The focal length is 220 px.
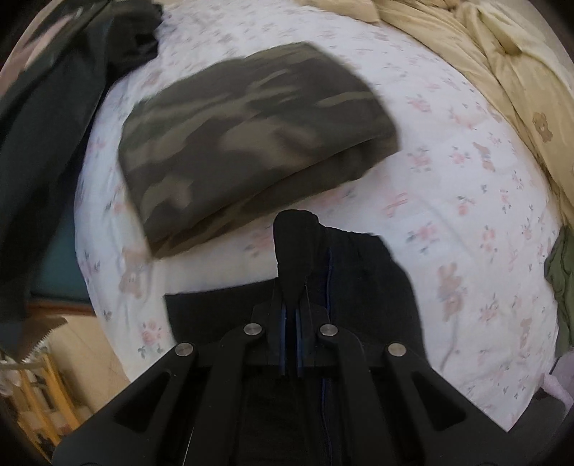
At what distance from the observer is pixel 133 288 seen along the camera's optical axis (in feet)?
0.650

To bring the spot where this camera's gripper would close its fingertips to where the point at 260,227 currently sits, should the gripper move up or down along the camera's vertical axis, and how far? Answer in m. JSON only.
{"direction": "up", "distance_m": 0.041}

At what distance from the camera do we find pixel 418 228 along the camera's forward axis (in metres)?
0.232

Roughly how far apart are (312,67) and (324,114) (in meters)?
0.060

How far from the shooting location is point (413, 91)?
0.936 feet

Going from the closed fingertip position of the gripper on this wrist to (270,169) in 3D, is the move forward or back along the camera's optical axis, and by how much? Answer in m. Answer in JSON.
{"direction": "forward", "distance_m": 0.032}

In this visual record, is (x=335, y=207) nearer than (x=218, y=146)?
No

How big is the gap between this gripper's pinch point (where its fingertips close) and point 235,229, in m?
0.116

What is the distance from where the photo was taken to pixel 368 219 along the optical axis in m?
0.234

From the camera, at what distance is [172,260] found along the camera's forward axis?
0.701ft

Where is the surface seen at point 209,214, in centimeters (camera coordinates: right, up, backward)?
(-6.5, 1.5, -17.8)

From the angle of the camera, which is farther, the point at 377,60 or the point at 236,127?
the point at 377,60

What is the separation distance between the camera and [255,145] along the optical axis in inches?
5.99

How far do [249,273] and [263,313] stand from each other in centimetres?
13.2

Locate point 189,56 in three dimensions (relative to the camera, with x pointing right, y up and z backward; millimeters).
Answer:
(-205, 373, -320)

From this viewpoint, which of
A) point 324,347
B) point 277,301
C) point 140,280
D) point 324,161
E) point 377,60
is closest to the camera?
point 324,347

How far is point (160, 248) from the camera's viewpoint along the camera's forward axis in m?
0.193

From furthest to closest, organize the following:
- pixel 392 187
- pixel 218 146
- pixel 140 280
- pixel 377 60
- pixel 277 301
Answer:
pixel 377 60 > pixel 392 187 > pixel 140 280 > pixel 218 146 > pixel 277 301

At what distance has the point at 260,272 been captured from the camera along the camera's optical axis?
218 millimetres

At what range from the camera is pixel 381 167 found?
0.818 ft

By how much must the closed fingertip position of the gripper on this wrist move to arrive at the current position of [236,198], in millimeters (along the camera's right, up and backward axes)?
(-40, 62, -43)

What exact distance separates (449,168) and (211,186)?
0.314 metres

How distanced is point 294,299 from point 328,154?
4.90 inches

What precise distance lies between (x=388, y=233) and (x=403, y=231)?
0.066ft

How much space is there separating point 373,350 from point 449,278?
0.758 feet

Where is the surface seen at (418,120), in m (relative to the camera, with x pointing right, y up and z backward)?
(0.203, 0.174, -0.265)
